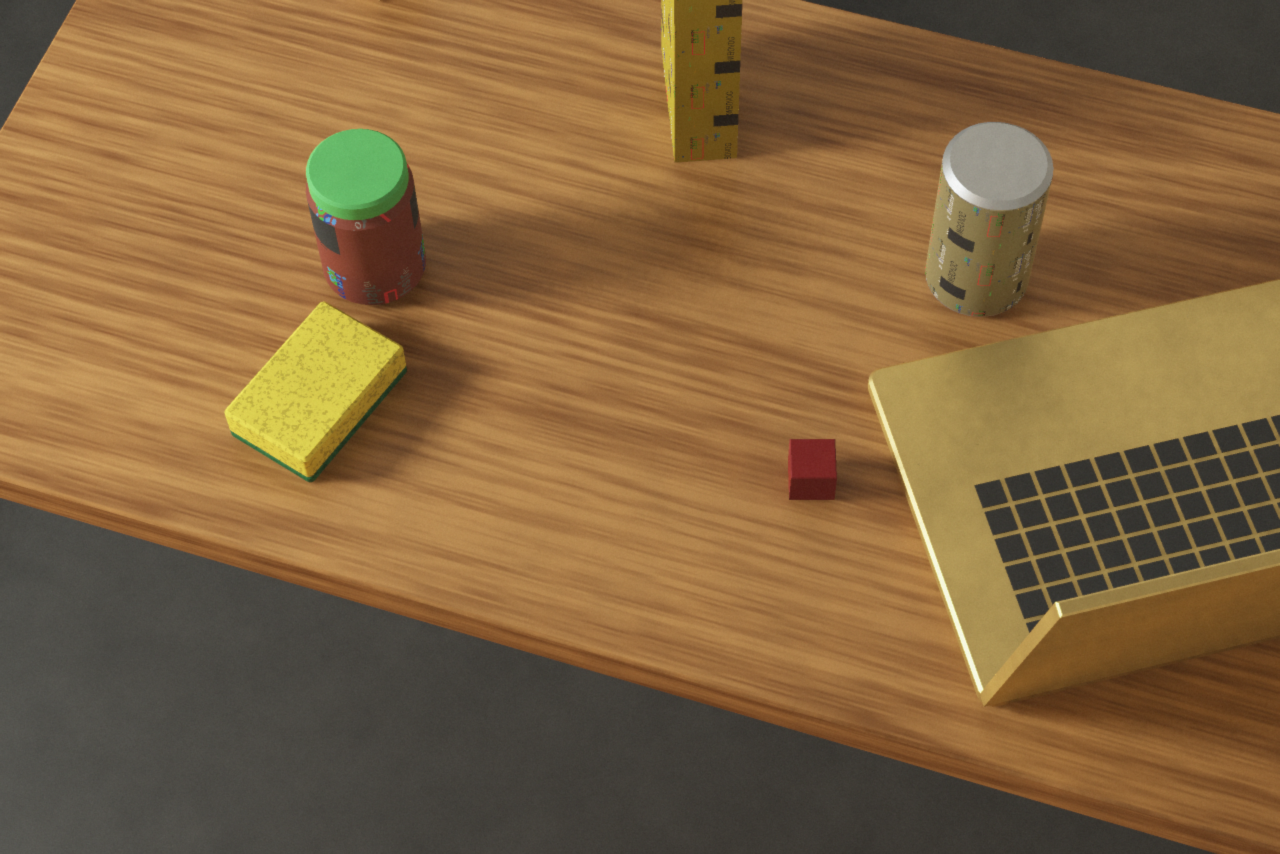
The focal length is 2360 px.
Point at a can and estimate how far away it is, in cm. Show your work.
Pixel: (988, 218)
Opposite edges: (935, 207), (1039, 230)
Apparent size = √((1039 − 935)² + (230 − 207)²) = 107 px
True size ≈ 6.4 cm
Distance from the camera = focal length × true size ÷ apparent size = 2360 × 6.4 ÷ 107 = 141.2 cm
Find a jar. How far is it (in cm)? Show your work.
Pixel: (365, 216)
Opposite edges: (348, 130), (383, 303)
Apparent size = √((383 − 348)² + (303 − 130)²) = 177 px
True size ≈ 11.6 cm
Distance from the camera = focal length × true size ÷ apparent size = 2360 × 11.6 ÷ 177 = 154.7 cm
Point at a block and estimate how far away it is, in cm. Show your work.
Pixel: (812, 469)
Opposite edges: (812, 439), (812, 499)
Apparent size = 499 − 439 = 60 px
True size ≈ 3.6 cm
Distance from the camera = focal length × true size ÷ apparent size = 2360 × 3.6 ÷ 60 = 141.6 cm
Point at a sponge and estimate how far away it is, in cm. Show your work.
Pixel: (316, 391)
Opposite edges: (262, 453), (369, 327)
Apparent size = √((369 − 262)² + (453 − 327)²) = 165 px
True size ≈ 10.3 cm
Distance from the camera = focal length × true size ÷ apparent size = 2360 × 10.3 ÷ 165 = 147.3 cm
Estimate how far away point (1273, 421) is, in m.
1.438
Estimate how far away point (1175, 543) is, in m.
1.396
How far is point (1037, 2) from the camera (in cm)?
254.2
